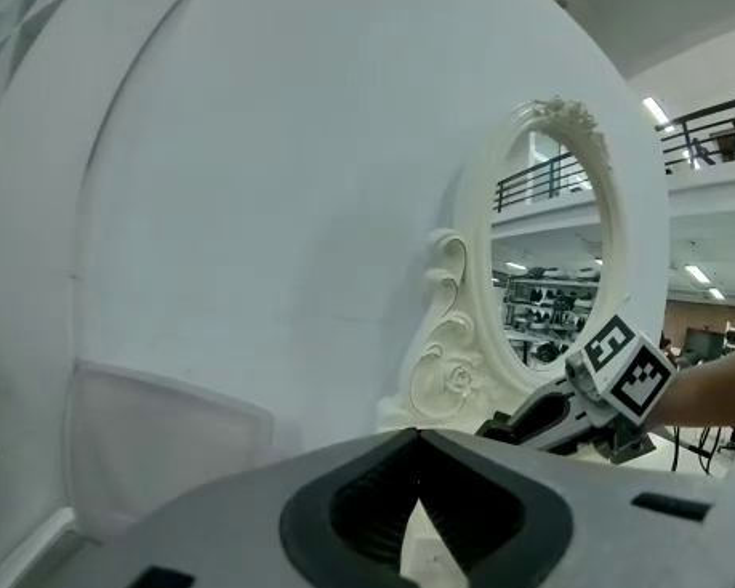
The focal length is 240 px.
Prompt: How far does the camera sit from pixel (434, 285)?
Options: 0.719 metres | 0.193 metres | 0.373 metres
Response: 0.373 metres

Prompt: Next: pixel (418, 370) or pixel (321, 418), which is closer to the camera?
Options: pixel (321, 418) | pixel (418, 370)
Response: pixel (418, 370)

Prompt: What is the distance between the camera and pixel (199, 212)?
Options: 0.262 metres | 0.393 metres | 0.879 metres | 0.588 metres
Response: 0.393 metres

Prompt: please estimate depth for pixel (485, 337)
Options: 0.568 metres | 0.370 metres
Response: 0.370 metres

